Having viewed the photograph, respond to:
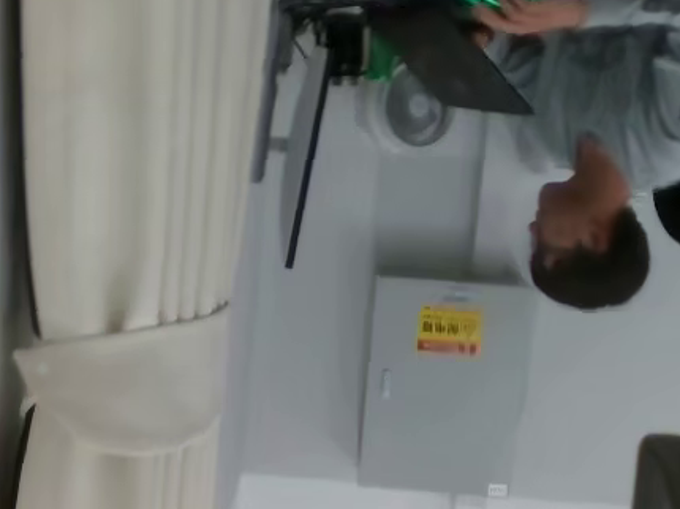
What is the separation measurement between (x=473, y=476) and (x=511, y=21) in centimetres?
202.7

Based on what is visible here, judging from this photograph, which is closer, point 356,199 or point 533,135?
point 533,135

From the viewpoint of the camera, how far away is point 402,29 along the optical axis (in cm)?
172.0

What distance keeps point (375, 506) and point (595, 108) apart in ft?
6.215

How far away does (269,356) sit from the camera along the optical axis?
3144 millimetres

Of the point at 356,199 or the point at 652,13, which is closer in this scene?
the point at 652,13

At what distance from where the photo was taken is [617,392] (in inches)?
118.93

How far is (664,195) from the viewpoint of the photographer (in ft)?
7.102

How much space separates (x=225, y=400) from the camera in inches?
34.78

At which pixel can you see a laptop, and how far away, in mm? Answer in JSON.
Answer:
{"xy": [456, 59], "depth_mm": 1654}

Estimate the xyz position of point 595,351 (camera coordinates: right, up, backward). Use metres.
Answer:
(0.798, -0.304, -2.990)

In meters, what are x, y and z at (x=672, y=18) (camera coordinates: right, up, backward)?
(0.528, 0.376, -1.518)

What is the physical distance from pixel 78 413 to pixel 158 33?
317mm

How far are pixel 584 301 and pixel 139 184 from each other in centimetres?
132.7

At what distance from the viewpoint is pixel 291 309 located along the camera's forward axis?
3.091 meters

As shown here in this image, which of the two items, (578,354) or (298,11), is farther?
(578,354)

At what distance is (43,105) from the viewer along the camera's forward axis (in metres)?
0.720

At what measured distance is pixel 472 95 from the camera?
174.7 cm
